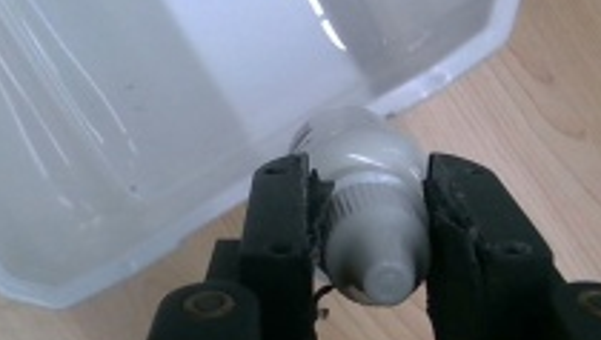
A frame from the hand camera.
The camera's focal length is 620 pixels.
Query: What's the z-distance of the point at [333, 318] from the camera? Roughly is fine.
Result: around 12 inches
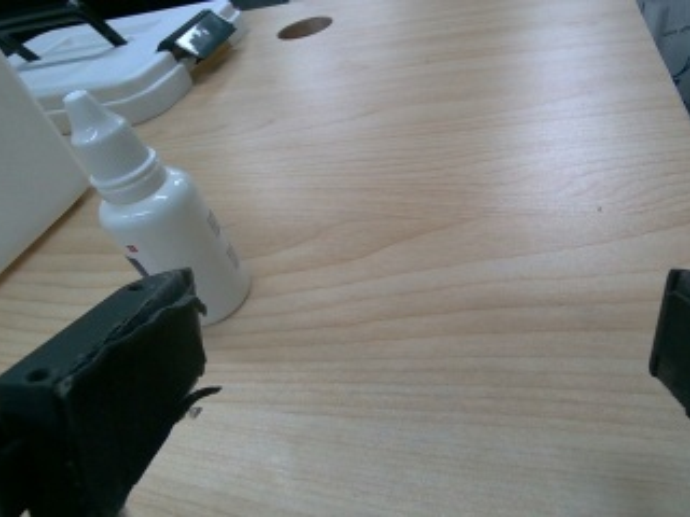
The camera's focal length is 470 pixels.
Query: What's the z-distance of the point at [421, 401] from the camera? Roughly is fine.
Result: around 5 inches
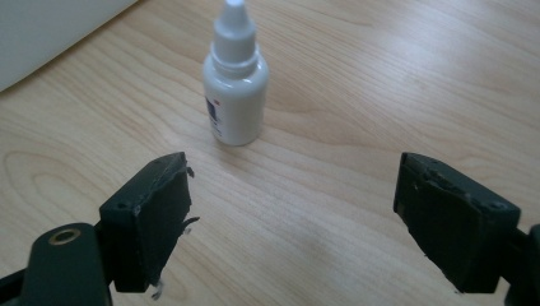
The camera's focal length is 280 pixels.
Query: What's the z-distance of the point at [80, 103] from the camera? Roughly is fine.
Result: around 7 inches
